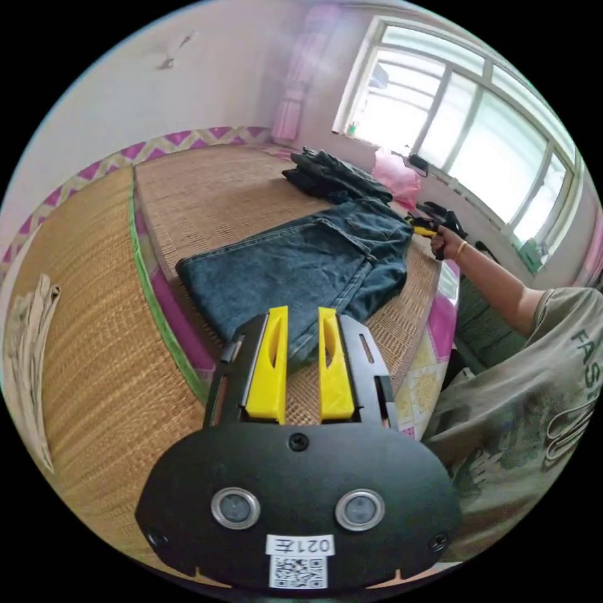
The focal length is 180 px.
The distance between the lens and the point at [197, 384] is 32.6 cm.
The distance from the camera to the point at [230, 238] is 62.2 cm.
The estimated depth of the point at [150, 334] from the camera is 35.1 cm.
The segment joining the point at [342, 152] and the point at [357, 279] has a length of 268.8 cm.
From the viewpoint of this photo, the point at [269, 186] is 100.9 cm away.
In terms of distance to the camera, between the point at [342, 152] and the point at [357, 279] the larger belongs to the point at [342, 152].
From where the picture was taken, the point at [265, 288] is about 49.8 cm away.
